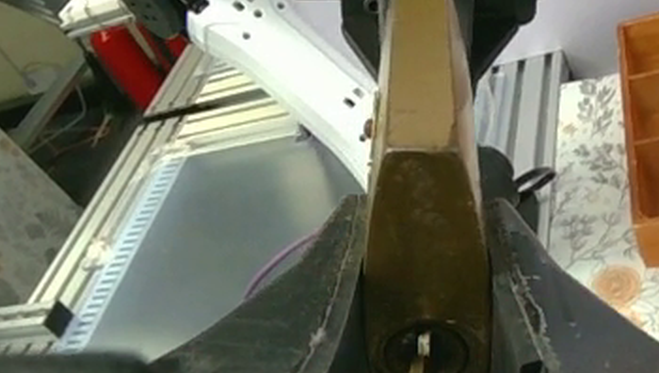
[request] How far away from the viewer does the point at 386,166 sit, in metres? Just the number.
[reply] 0.093
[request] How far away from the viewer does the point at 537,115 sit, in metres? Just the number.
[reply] 0.775
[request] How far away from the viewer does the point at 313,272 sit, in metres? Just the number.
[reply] 0.106
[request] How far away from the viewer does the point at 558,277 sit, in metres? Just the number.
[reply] 0.100
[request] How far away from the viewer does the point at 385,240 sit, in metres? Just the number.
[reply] 0.096
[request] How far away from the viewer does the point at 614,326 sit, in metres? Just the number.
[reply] 0.085
